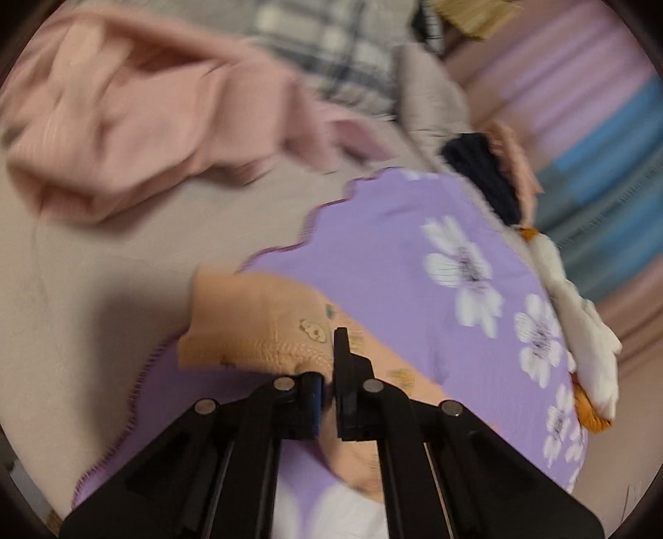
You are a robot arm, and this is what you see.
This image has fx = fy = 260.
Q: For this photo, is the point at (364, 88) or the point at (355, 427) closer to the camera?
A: point at (355, 427)
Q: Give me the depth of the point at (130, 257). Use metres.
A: 0.116
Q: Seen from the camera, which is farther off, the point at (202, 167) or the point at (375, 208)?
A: point at (375, 208)
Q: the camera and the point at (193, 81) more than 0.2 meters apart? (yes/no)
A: No.
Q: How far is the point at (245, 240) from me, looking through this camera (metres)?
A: 0.172
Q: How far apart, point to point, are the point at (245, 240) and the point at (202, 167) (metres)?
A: 0.066
